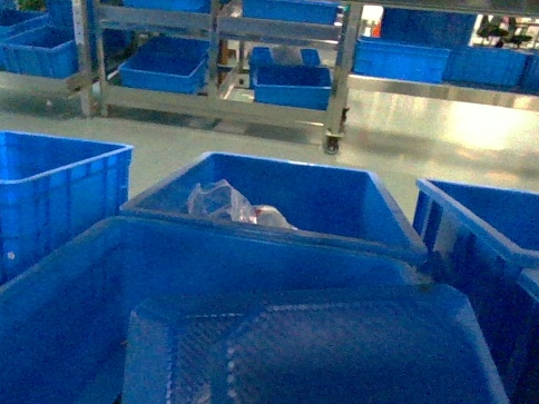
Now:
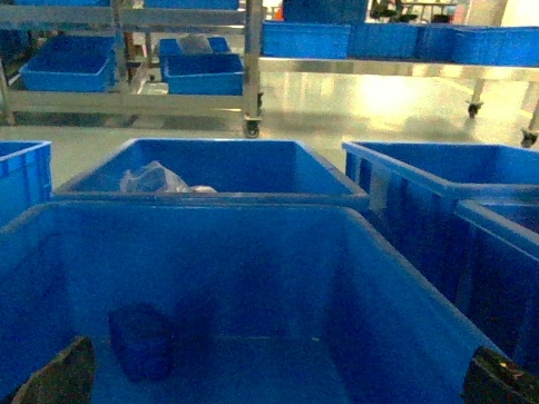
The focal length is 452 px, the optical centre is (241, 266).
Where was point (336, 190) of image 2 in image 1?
[396, 238]
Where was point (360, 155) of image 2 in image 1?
[432, 196]
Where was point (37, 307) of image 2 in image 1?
[92, 315]
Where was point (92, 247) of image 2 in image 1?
[151, 264]
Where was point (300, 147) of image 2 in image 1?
[371, 181]
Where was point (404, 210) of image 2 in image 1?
[468, 264]
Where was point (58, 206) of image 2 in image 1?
[125, 221]
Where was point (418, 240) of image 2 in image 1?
[477, 299]
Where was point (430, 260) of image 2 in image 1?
[486, 323]
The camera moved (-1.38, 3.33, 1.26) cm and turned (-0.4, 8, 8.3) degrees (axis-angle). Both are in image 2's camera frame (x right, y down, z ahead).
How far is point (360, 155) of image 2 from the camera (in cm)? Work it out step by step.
Same point in image 1: (432, 196)
Lens distortion: small
Without the rotation = (432, 196) rotated by (0.4, -8, -8.3) degrees = (350, 175)
Parallax in y = 175 - 155 = 20 px
Pixels from centre = 175 - 266 = -91 px
Depth = (focal length · move down - pixels from centre · move ahead) / parallax = (452 · 3.33 - (-91) · 1.26) / 20 = (1505.16 - (-114.66)) / 20 = 1619.82 / 20 = 81.0 cm
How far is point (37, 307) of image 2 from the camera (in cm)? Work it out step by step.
Same point in image 1: (92, 315)
Lens distortion: small
Without the rotation = (92, 315) rotated by (0.4, -8, -8.3) degrees = (28, 341)
Parallax in y = 341 - 307 = 34 px
Pixels from centre = 341 - 266 = 75 px
Depth = (focal length · move down - pixels from centre · move ahead) / parallax = (452 · 3.33 - 75 · 1.26) / 34 = (1505.16 - 94.5) / 34 = 1410.66 / 34 = 41.5 cm
